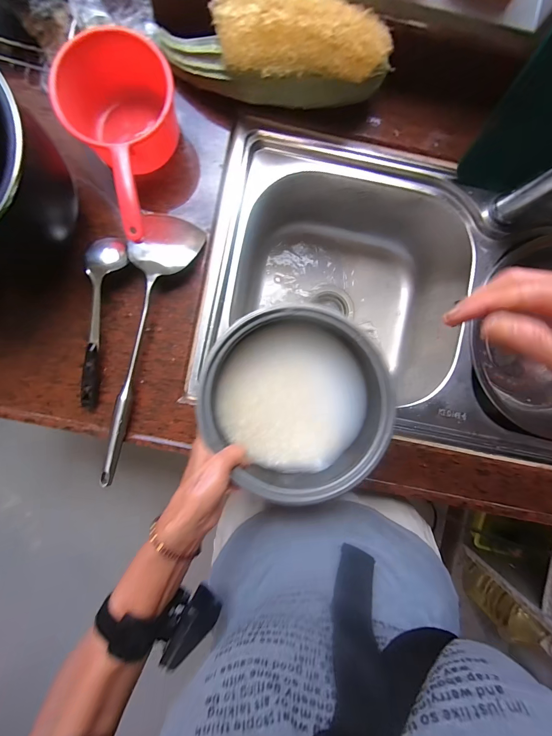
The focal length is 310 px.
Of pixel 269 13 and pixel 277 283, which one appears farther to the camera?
pixel 277 283

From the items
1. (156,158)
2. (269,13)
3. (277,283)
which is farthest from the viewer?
(277,283)

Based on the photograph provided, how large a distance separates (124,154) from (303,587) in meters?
0.507

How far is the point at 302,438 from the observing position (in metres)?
0.396

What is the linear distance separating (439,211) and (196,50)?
1.385 ft

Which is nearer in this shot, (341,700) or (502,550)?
(341,700)

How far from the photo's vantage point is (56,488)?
169.6cm

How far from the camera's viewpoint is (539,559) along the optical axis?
3.008 feet

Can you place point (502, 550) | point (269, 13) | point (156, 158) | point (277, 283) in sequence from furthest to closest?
point (502, 550)
point (277, 283)
point (156, 158)
point (269, 13)

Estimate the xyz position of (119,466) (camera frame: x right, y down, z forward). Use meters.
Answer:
(-1.041, 0.656, 2.079)

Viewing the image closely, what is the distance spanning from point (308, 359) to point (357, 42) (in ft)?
1.201

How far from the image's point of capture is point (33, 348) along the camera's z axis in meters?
0.446

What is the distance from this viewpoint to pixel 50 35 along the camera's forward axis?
0.412 meters

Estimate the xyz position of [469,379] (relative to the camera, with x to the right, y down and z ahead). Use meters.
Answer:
(0.302, 0.018, 0.486)

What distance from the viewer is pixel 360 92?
419mm

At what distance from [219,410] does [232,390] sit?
0.095 ft

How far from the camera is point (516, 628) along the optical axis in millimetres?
1005

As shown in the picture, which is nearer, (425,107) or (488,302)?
(488,302)

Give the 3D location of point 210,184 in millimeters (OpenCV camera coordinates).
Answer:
(-96, -267, 452)

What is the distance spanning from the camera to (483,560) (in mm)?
1095

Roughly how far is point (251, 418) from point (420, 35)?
1.736 ft

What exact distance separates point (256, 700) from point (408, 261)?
68.2cm

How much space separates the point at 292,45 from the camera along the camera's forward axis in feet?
1.156
